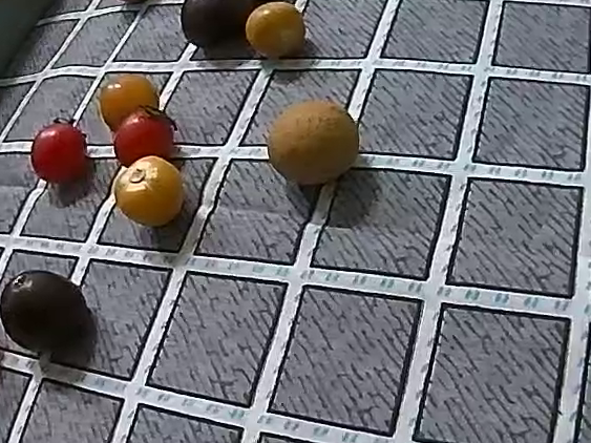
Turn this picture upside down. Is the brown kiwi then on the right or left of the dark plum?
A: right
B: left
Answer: B
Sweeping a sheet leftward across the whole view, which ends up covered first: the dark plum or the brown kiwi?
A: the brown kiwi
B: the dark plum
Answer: A
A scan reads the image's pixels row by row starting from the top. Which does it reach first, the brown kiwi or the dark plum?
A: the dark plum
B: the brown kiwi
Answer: B
